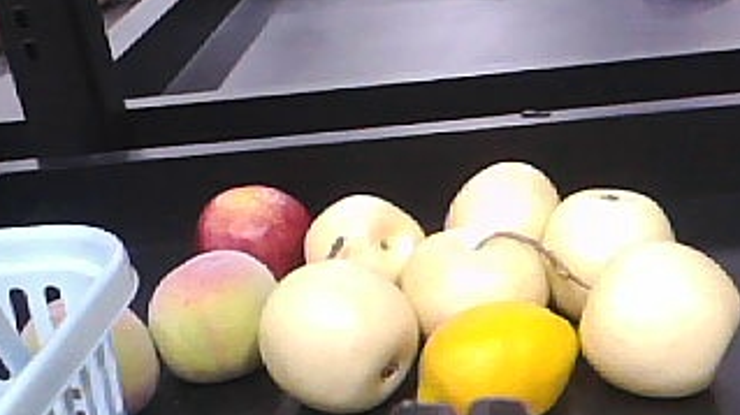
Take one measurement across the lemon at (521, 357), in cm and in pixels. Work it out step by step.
Physical span ≈ 8.0 cm
Endpoints: (422, 361), (577, 356)
Apparent span = sqrt((577 - 422)^2 + (361 - 356)^2) = 155 px
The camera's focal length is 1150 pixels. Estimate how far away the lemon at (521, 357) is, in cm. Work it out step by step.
Distance from the camera = focal length * physical span / apparent span = 1150 * 8.0 / 155 = 59.4 cm
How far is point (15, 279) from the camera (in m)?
0.507
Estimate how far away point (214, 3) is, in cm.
139.1
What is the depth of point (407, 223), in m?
0.708
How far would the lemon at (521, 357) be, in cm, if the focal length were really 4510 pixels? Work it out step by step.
Distance from the camera = focal length * physical span / apparent span = 4510 * 8.0 / 155 = 232.8 cm
